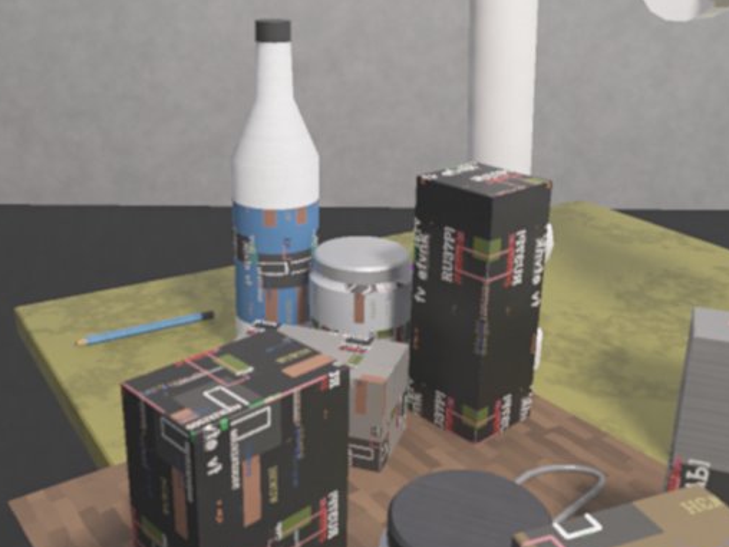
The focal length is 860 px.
Prompt: Please determine how far apart the jar at (362, 289) and the point at (471, 491) are. No need to be exact.
Response: About 13 inches

Prompt: Let me know the depth of the box at (475, 297). No need to be exact.
Response: About 25 inches

Prompt: The pencil at (145, 329) or the jar at (362, 289), farther from camera?
Response: The pencil

